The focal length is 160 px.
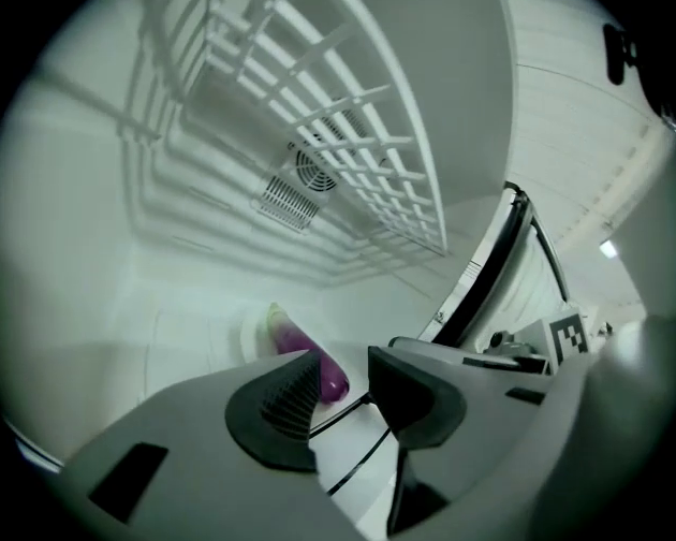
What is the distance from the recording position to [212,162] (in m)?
0.134

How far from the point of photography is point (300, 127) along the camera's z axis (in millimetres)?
126

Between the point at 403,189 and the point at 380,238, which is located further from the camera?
the point at 380,238

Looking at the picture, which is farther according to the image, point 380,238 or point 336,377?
point 380,238

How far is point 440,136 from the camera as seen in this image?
0.175m

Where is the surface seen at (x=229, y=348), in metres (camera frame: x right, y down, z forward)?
(-0.136, 0.097, 0.169)

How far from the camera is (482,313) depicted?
0.199 metres

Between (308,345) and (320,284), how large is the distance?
0.181 meters

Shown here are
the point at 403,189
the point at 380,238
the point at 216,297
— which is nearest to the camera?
the point at 403,189

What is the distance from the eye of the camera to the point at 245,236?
0.205m

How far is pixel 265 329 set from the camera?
239mm

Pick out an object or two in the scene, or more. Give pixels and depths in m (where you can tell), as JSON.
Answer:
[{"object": "eggplant", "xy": [302, 346], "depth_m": 0.174}, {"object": "wire shelf", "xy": [350, 157]}]

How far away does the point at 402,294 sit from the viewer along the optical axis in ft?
0.892

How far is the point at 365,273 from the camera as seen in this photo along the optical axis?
326 mm

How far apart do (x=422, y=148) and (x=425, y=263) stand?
0.710 feet

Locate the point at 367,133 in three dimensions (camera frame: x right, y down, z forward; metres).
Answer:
(0.048, -0.229, 0.221)

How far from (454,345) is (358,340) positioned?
6.69 inches

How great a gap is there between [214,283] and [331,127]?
11.00 inches
